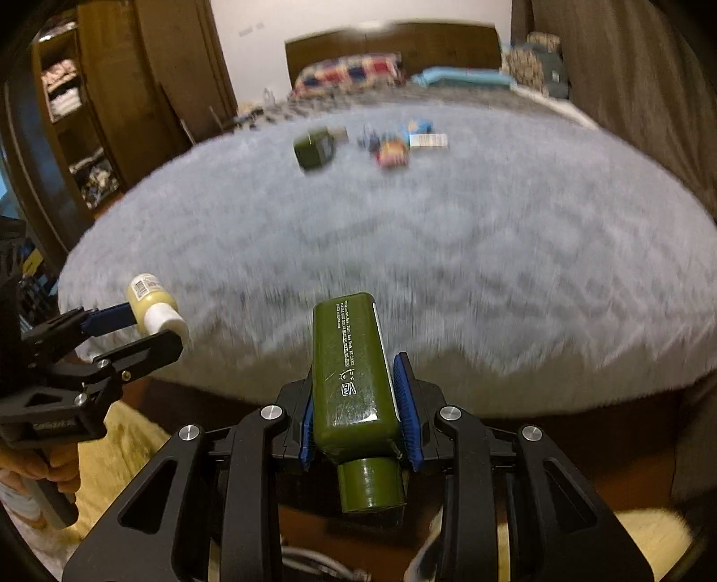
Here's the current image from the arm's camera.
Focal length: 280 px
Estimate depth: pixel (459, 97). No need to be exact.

Around 80 centimeters.

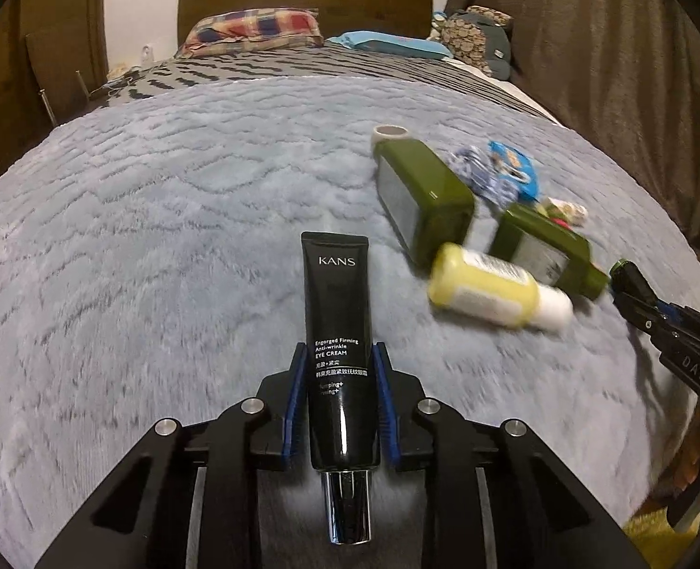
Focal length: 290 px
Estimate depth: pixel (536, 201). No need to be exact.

Around 21 centimeters.

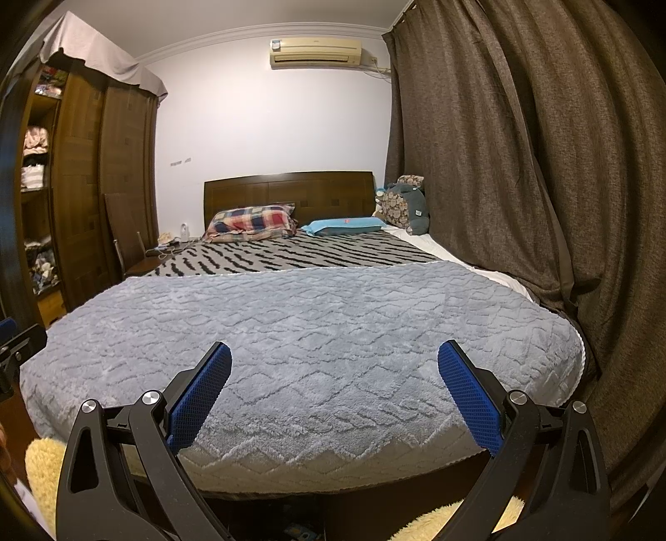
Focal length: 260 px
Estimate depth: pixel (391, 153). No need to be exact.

Around 207 centimeters.

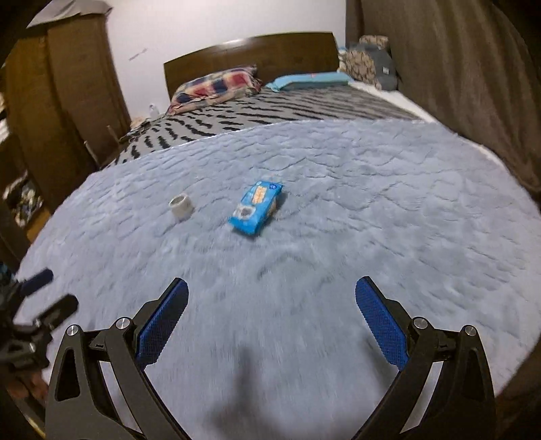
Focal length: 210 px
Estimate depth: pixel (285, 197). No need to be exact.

Around 30 centimeters.

